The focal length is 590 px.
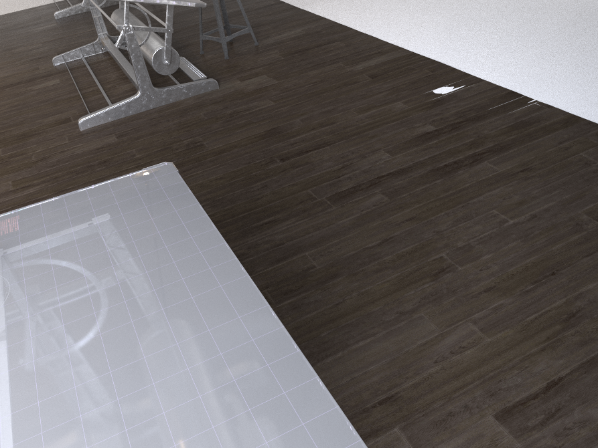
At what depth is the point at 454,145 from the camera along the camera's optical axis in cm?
299

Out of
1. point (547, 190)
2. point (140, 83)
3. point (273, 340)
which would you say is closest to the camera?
point (273, 340)

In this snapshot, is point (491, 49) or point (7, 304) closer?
point (7, 304)

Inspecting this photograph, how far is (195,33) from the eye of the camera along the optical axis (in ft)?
17.9

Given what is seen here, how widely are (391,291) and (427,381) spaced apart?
425 mm

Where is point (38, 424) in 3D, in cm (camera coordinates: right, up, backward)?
(-39, -30, -92)

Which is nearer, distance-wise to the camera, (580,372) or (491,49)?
(580,372)

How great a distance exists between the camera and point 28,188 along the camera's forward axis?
10.8 ft

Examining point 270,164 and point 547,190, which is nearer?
point 547,190

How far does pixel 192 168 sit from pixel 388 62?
172 centimetres

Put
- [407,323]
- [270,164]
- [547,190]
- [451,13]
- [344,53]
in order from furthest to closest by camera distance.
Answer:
[451,13]
[344,53]
[270,164]
[547,190]
[407,323]

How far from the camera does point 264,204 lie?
2.80 metres

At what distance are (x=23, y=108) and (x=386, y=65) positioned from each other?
271cm

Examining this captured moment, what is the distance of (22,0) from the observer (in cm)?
821

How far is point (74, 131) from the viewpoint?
3.90 meters

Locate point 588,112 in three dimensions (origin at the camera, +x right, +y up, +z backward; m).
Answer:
(1.52, 0.59, -3.07)

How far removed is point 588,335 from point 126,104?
3.13 m

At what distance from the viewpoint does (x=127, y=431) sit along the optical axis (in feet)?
2.90

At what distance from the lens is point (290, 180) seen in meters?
2.95

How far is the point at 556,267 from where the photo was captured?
2.15m

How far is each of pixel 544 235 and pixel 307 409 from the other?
173 centimetres

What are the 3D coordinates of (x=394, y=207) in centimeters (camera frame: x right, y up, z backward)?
(42, 7, -261)

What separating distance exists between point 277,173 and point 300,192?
24 centimetres
